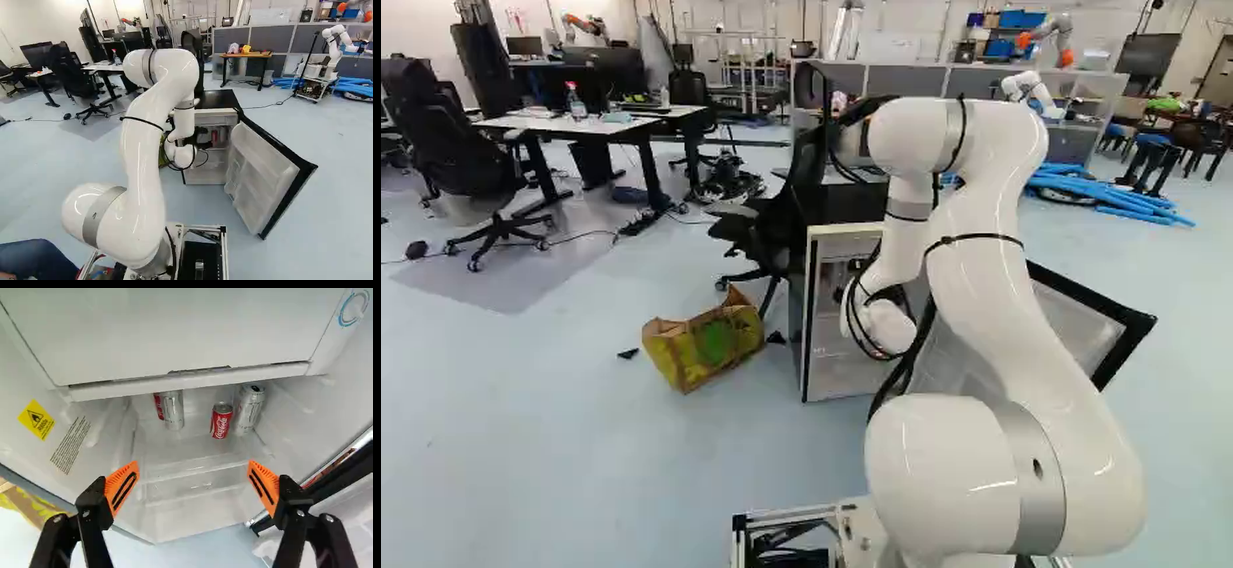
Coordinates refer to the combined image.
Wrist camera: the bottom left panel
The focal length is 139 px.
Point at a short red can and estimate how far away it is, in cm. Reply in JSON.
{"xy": [221, 423], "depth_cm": 38.5}
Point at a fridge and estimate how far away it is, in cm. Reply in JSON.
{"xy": [309, 399], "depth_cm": 25.9}
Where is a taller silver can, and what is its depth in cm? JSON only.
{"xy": [249, 412], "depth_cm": 36.6}
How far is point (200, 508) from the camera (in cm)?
63.7
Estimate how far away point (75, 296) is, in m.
0.102
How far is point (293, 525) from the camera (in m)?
0.096
